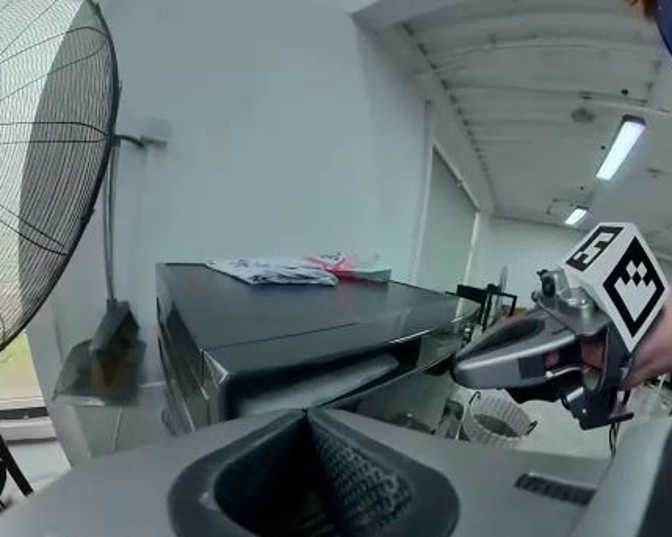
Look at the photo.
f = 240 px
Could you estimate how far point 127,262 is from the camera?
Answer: About 565 mm.
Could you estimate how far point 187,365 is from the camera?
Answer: About 163 mm.
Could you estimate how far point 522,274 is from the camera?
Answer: About 3957 mm.
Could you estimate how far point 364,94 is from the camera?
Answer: About 1317 mm.
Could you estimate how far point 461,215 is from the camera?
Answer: About 3674 mm.
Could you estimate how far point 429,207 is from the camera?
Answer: About 2550 mm.
